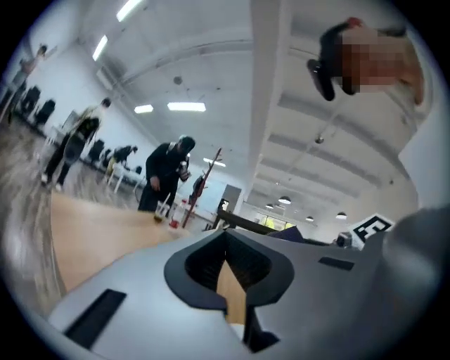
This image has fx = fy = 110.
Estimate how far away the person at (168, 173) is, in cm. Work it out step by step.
Physical span ~ 52.6 cm
Endpoints: (145, 170), (188, 177)
Apparent span = sqrt((188 - 145)**2 + (177 - 170)**2) = 44 px
Distance = focal length * physical span / apparent span = 110 * 52.6 / 44 = 131.5 cm
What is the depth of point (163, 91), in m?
2.818
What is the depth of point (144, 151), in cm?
478.9
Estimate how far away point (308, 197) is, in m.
5.221
